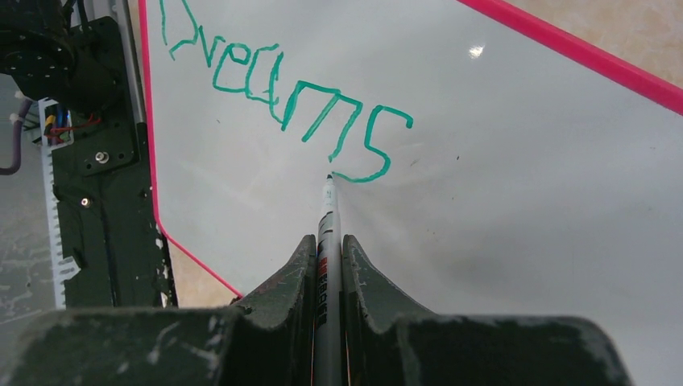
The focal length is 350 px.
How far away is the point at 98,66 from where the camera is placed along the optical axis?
0.380 m

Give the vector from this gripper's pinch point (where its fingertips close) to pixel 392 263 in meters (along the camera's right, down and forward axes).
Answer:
(0.034, 0.020, 0.057)

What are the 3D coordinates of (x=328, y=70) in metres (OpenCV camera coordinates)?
(-0.007, -0.061, 0.168)

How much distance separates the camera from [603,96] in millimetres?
120

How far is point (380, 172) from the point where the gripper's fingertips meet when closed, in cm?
5.2

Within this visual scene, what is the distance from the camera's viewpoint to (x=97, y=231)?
380 millimetres

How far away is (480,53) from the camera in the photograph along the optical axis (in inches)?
5.22

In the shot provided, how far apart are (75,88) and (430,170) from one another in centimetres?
38.0

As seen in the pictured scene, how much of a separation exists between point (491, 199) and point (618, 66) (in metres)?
0.067

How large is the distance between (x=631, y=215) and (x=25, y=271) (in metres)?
0.530

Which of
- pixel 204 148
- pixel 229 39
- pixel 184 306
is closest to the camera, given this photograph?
pixel 229 39

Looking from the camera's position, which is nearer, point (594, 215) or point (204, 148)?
point (594, 215)

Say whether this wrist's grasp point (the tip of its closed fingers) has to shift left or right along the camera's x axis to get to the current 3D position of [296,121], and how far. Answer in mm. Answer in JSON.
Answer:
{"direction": "left", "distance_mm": 21}

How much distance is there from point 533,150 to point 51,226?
0.478 metres

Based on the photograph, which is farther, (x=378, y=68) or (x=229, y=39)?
(x=229, y=39)

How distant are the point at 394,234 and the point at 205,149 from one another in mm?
145

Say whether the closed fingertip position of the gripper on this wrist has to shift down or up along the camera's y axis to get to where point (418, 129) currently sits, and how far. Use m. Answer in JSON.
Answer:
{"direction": "up", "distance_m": 0.051}

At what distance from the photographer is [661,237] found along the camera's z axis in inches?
5.16

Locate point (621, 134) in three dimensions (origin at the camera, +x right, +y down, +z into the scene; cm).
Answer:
(10.0, -2.2, 12.3)

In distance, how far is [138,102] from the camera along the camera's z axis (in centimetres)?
41.0

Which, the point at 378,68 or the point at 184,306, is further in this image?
the point at 184,306

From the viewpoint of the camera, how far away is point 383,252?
205 millimetres

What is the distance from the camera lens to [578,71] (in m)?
0.120

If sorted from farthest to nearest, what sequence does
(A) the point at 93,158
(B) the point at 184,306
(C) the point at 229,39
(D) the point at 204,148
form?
(A) the point at 93,158 > (B) the point at 184,306 > (D) the point at 204,148 > (C) the point at 229,39

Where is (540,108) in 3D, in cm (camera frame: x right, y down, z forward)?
(7.6, -3.3, 13.2)

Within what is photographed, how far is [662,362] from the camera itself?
0.489 feet

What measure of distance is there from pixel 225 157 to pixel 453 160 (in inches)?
6.06
